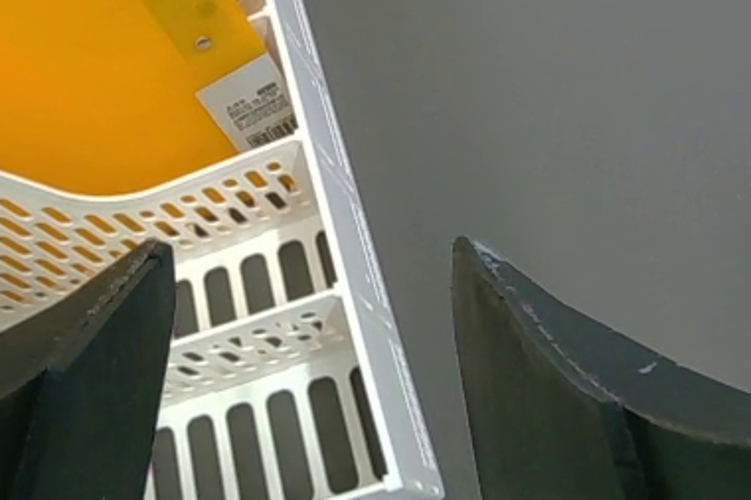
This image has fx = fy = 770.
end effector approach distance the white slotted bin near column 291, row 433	2.6 inches.
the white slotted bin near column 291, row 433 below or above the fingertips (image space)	Below.
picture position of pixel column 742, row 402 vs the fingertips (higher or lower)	Lower.
